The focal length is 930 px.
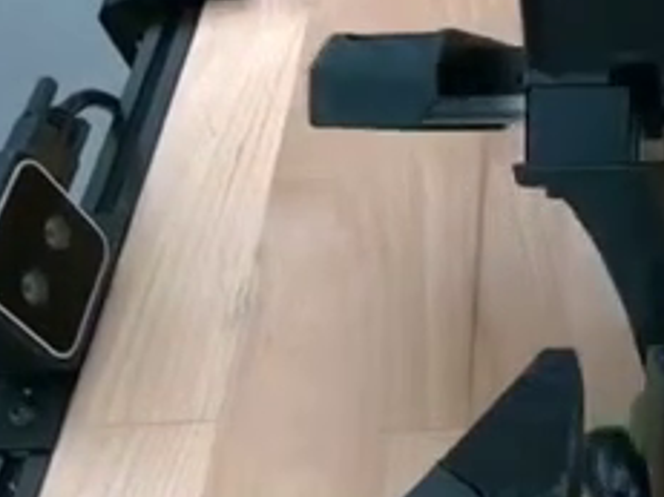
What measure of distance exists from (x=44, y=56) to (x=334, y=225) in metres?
1.64

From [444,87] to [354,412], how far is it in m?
0.09

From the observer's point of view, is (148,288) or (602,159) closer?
(602,159)

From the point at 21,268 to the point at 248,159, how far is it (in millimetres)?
83

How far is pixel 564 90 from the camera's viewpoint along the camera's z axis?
0.589 feet

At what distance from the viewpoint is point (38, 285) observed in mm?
260

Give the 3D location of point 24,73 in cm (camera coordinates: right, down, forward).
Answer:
(-53.7, -31.6, 178.9)

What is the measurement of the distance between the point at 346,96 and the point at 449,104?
0.02 meters

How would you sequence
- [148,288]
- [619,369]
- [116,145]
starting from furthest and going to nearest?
[116,145], [148,288], [619,369]

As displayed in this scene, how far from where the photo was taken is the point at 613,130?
177 millimetres

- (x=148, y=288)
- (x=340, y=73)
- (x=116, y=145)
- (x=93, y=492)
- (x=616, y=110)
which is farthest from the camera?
(x=116, y=145)

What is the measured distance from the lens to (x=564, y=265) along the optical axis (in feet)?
0.83

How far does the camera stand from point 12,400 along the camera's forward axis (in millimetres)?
274

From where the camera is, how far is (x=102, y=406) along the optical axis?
26.7 centimetres

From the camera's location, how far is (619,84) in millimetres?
174

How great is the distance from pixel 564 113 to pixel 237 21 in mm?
202

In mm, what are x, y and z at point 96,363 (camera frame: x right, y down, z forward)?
(-64, 32, 277)

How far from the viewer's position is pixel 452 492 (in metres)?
0.07

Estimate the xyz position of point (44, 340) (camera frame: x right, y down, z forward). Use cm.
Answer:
(-7.2, 2.4, 25.9)

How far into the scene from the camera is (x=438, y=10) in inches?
13.05

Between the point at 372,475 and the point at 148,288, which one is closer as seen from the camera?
the point at 372,475

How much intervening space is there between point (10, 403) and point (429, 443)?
11.7cm
